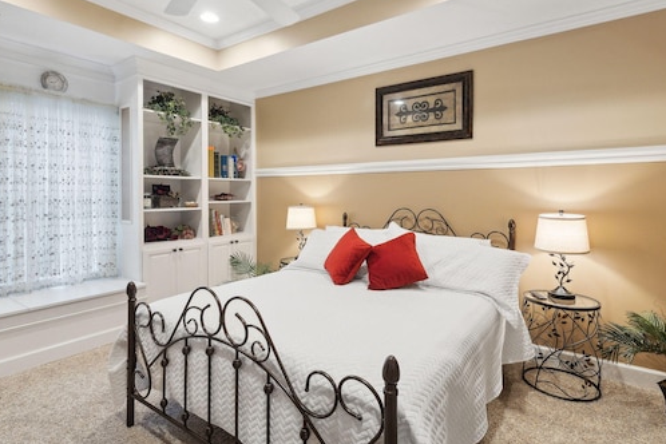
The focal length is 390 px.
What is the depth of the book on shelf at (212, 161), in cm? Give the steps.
Endpoints: (212, 144), (212, 177)
Real size ≈ 37.1 cm
Size in pixels = 177 − 144 = 33 px
Depth = focal length × real size ÷ size in pixels = 390 × 37.1 ÷ 33 = 438.5 cm
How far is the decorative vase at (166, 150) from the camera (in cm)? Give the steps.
Endpoints: (166, 136), (166, 167)
Real size ≈ 32.3 cm
Size in pixels = 167 − 136 = 31 px
Depth = focal length × real size ÷ size in pixels = 390 × 32.3 ÷ 31 = 406.4 cm
